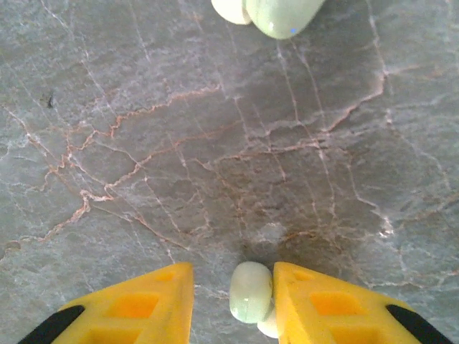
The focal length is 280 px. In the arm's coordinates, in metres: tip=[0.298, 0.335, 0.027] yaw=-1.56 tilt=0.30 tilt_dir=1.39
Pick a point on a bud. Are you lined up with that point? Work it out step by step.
Bud: at (251, 290)
Going straight down, the gripper lands at: (233, 275)
Error right in the picture ≈ 0.007 m
Error up in the picture ≈ -0.001 m
Picture right, in the arm's axes = (cos(yaw), sin(yaw)) = (cos(-1.56), sin(-1.56)) = (0.011, -1.000)
Picture up, in the arm's axes = (-sin(yaw), cos(yaw)) = (1.000, 0.011)
Move = error right · picture right + error up · picture up = 0.007 · (0.011, -1.000) + (-0.001) · (1.000, 0.011) = (-0.001, -0.007) m
Target = tip + move = (0.298, 0.335) + (-0.001, -0.007) = (0.297, 0.328) m
Distance to move = √((-0.001)² + (-0.007)²) = 0.007 m
Lined up (within 0.02 m)? 0.007 < 0.02, so yes
